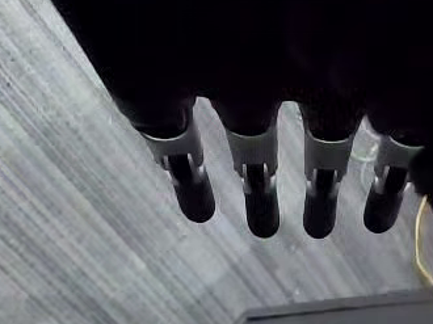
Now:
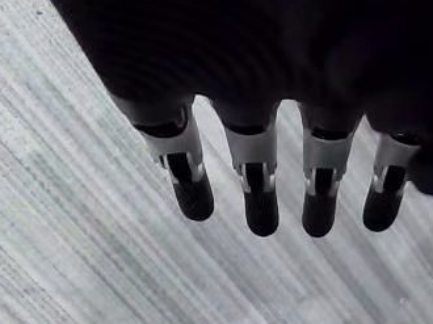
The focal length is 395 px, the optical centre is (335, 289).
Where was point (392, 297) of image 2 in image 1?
[283, 243]
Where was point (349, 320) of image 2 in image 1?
[236, 264]
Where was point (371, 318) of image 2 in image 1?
[262, 262]
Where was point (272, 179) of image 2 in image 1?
on the gripper
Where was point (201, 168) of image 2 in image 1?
on the gripper
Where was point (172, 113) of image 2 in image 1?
on the gripper
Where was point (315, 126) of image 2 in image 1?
on the gripper
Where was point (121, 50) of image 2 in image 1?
on the gripper
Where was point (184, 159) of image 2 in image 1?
on the gripper
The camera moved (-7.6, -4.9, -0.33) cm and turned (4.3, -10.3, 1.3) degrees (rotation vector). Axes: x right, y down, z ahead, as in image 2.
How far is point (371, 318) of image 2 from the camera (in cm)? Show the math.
In image 1: (262, 262)
Lens distortion: small
Without the rotation = (262, 262) rotated by (-4.3, 10.3, -1.3) degrees = (334, 293)
Disparity in x = 334 − 371 = -37 px
Pixels from centre = 334 − 335 = -1 px
Depth = (focal length × move right − pixels from centre × move ahead) / disparity = (395 × (-7.6) − (-1) × (-0.33)) / (-37) = (-3002 − 0.33) / (-37) = -3002.33 / (-37) = 81.1 cm
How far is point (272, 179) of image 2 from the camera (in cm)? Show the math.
In image 1: it moves with the camera, so can't triangulate
Depth ≈ 15.5 cm
